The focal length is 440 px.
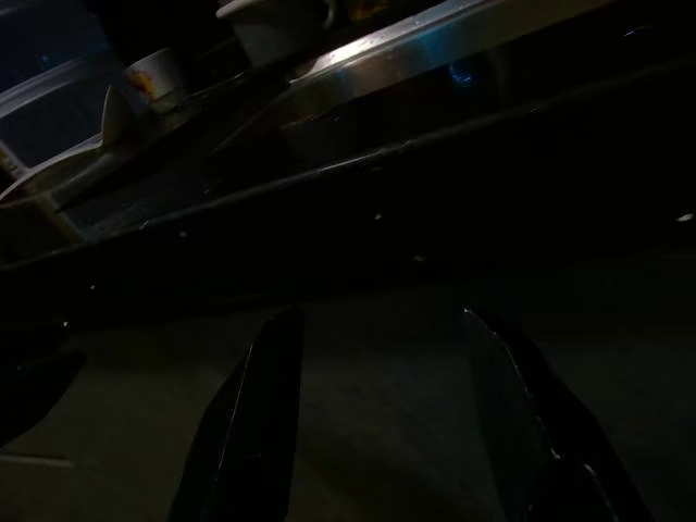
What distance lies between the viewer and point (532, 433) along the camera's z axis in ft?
0.24

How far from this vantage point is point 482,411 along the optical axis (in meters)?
0.10

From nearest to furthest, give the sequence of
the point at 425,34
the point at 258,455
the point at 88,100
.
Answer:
the point at 258,455, the point at 425,34, the point at 88,100

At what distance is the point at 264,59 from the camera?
55.3 cm

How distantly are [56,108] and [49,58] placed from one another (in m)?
0.07

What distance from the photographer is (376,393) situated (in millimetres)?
210

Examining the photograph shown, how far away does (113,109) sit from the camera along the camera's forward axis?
0.56m

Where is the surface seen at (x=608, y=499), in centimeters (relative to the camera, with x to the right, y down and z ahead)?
(3.7, 3.6, 6.3)

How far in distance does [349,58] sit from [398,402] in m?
0.43

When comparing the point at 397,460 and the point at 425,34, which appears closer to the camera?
the point at 397,460

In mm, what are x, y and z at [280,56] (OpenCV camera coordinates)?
(-85, -244, 545)

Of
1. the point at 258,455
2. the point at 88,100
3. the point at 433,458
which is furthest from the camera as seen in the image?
the point at 88,100

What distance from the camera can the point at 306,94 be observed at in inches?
20.65

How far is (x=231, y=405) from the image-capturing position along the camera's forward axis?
2.97 inches

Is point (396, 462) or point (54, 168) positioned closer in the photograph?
point (396, 462)

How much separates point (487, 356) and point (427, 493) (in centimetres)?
19.1

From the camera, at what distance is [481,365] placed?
9.7 centimetres

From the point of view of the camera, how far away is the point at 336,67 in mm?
522

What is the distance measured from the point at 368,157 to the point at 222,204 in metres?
0.06

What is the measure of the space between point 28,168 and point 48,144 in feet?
0.16

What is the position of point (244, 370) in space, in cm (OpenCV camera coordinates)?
(-2.0, 2.2, 8.2)

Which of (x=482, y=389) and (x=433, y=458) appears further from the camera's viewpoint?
(x=433, y=458)

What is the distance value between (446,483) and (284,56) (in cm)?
49.9
